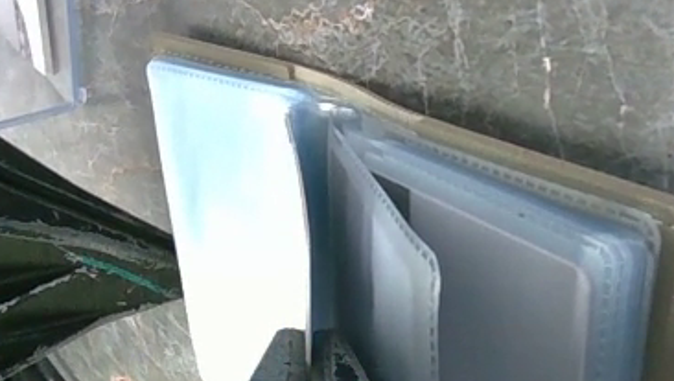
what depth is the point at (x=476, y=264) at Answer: Approximately 126 mm.
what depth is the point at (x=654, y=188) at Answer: Approximately 105 mm.
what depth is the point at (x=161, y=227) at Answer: Approximately 251 mm.
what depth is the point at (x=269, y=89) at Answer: Approximately 164 mm.
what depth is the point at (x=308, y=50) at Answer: Approximately 160 mm.
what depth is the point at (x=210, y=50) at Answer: Approximately 192 mm.
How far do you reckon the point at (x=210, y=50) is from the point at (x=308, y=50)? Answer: Approximately 40 mm.
